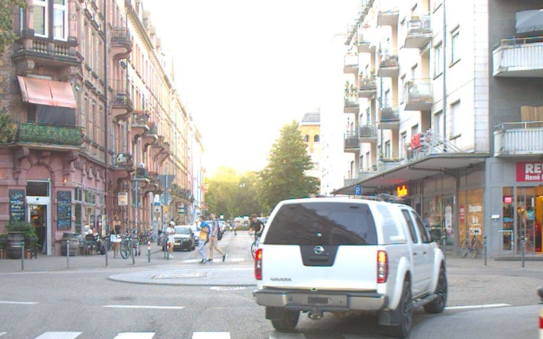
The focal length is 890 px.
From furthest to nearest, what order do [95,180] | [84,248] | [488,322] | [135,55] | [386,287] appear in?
[135,55] > [95,180] > [84,248] > [488,322] > [386,287]

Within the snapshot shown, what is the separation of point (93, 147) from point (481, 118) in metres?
21.0

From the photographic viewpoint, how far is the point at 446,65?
36679mm

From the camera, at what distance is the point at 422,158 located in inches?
1326

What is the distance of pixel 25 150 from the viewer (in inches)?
1436

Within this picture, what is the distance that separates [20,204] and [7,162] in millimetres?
1764

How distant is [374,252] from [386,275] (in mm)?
297

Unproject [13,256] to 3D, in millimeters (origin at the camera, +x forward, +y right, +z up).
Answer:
(35270, -10353, -3320)

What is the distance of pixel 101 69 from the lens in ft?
160

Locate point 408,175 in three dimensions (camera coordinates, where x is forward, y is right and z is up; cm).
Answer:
(4295, 656, -27)

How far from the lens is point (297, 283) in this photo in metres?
11.0

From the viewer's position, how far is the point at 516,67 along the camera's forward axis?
31.2m

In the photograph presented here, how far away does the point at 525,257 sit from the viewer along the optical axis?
27.7 metres

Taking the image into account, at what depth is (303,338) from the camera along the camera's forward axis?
445 inches

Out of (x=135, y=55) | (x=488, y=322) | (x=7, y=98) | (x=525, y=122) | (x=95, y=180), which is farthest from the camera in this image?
(x=135, y=55)

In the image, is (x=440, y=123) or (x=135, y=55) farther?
(x=135, y=55)

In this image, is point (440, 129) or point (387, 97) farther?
point (387, 97)

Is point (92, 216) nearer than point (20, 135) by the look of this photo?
No

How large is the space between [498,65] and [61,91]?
59.4 feet

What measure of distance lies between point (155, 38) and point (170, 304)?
218 ft

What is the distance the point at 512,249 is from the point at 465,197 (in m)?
4.24

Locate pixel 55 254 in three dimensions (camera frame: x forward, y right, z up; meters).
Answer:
(38.08, -9.31, -3.50)

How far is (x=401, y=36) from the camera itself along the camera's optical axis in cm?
4724
